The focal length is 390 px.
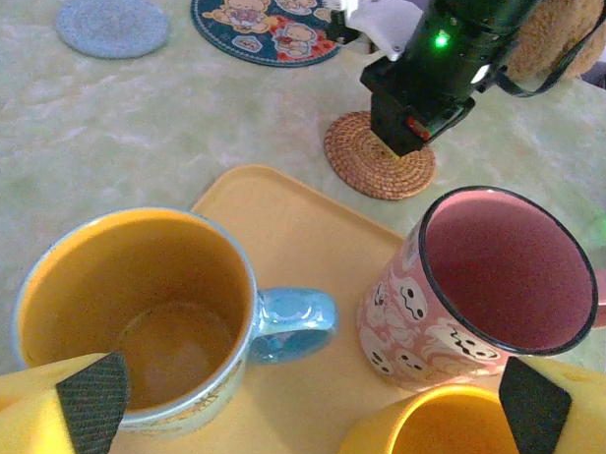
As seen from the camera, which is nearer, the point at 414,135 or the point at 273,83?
the point at 414,135

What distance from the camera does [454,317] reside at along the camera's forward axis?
0.524 feet

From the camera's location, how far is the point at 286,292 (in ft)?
0.55

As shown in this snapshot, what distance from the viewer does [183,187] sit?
1.026 ft

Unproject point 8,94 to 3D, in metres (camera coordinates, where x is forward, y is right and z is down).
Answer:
(0.332, -0.253, -0.113)

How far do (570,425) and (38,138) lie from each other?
0.38 metres

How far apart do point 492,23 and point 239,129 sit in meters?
0.22

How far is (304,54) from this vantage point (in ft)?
1.39

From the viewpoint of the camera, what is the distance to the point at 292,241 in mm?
298

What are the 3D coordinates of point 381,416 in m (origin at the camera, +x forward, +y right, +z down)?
(0.184, 0.038, 0.091)

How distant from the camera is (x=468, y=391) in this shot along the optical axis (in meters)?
0.17

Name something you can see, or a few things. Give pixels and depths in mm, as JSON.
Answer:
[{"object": "pink ghost-print cup", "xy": [485, 279], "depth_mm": 228}, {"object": "woven coaster", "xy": [379, 156], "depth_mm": 353}, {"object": "yellow tray", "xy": [288, 225], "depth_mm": 305}, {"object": "cartoon coaster", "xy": [273, 24], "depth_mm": 443}, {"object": "plain yellow cup", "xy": [426, 441], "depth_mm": 229}, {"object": "grey-blue coaster", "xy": [111, 22], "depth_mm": 394}]

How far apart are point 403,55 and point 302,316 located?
202 mm

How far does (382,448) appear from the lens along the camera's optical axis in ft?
0.50

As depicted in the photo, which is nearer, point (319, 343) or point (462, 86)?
point (319, 343)

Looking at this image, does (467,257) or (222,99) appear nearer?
(467,257)

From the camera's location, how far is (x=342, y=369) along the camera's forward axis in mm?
255

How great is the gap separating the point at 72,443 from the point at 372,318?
180 mm
